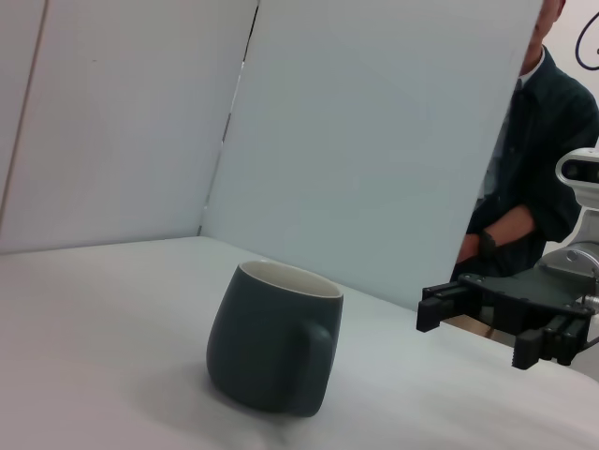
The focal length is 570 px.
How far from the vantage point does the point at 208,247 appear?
33.83 inches

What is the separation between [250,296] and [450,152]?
487mm

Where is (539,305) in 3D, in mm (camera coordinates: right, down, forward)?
(150, 47, 351)

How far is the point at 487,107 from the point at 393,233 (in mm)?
211

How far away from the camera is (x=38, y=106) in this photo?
1.809 feet

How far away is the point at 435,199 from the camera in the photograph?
0.79 meters

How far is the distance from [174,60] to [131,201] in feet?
0.61

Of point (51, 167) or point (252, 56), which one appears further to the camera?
point (252, 56)

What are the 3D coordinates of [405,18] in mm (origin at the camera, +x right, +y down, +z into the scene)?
(155, -288, 792)

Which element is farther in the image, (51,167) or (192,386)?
(51,167)

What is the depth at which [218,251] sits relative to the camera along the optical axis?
0.85m

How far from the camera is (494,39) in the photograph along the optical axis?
2.477ft

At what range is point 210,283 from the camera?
2.185ft

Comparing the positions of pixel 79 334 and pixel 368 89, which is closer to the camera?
pixel 79 334

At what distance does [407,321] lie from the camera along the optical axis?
2.456 feet

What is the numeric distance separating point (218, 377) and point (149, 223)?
0.42m

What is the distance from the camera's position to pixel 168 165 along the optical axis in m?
0.78

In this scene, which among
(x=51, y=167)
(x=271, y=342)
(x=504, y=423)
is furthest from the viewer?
(x=51, y=167)

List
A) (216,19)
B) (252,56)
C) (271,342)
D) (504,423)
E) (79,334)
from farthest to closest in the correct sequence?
1. (252,56)
2. (216,19)
3. (504,423)
4. (79,334)
5. (271,342)

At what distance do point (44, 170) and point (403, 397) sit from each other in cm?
41.1

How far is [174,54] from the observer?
713mm

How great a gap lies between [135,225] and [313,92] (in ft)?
1.06

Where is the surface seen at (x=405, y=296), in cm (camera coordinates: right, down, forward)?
(16.1, 9.9, 81.6)
